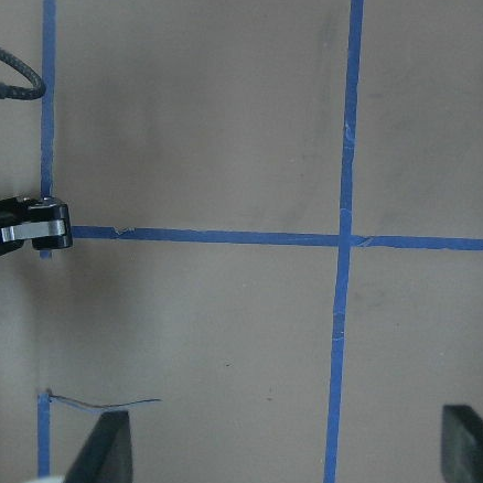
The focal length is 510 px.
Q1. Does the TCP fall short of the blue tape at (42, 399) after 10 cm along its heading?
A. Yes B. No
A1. A

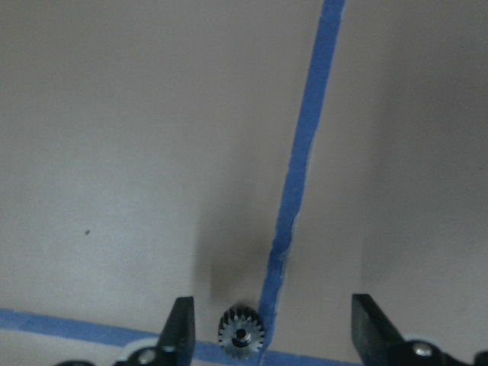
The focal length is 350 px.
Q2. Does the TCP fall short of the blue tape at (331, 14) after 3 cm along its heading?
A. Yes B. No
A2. B

